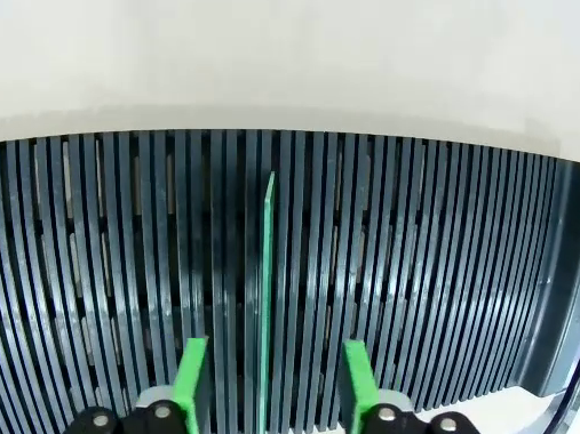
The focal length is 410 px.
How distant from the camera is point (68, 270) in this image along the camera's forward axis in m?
0.171

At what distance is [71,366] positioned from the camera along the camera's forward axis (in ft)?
0.593

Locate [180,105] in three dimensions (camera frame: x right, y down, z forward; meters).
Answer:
(-0.053, -0.055, 0.191)

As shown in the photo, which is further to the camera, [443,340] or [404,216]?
[443,340]

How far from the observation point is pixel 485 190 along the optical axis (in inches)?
8.83

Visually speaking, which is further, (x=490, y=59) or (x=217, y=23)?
(x=490, y=59)

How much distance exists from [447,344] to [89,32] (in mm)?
273

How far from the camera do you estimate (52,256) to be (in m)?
0.167

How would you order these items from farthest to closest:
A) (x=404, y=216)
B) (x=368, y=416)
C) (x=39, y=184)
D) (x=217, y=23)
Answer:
(x=404, y=216)
(x=217, y=23)
(x=39, y=184)
(x=368, y=416)

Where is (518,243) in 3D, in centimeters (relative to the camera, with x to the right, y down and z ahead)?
(15.0, 1.5, 23.8)

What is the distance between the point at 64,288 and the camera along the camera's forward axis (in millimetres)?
172

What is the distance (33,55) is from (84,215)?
88 mm

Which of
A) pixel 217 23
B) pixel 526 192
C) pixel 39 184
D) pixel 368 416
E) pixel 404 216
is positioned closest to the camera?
pixel 368 416

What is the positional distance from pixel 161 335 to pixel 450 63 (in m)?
0.224

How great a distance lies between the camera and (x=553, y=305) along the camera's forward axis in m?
0.252

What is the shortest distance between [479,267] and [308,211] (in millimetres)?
118

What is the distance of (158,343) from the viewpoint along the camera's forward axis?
19.2 centimetres

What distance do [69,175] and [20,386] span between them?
124mm

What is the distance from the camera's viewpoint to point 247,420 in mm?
218

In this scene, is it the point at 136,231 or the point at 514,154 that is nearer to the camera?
the point at 136,231

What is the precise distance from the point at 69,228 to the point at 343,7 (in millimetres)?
179

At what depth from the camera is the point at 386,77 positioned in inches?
8.44

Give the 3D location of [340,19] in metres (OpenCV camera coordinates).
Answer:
(0.028, -0.106, 0.201)
